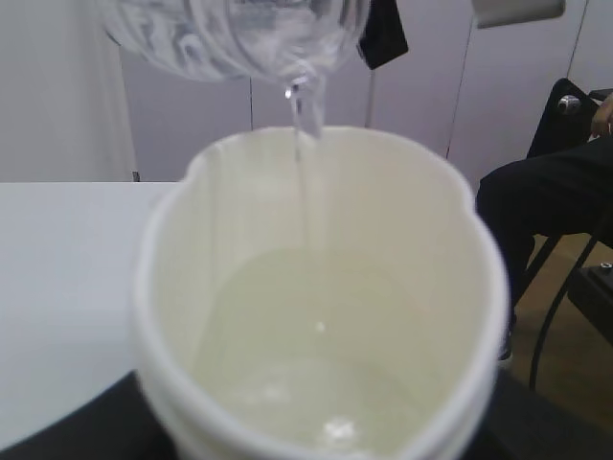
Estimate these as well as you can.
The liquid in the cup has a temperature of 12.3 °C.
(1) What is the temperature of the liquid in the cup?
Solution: The temperature of the liquid in the cup is 12.3 °C.
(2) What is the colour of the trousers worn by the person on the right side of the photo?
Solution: Black
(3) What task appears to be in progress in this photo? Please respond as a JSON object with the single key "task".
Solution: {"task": "pouring a clear liquid from a transparent container into a cup"}
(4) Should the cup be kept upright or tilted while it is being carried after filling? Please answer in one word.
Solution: Upright
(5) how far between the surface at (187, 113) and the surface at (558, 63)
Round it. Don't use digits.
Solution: one hundred thirty-two centimetres
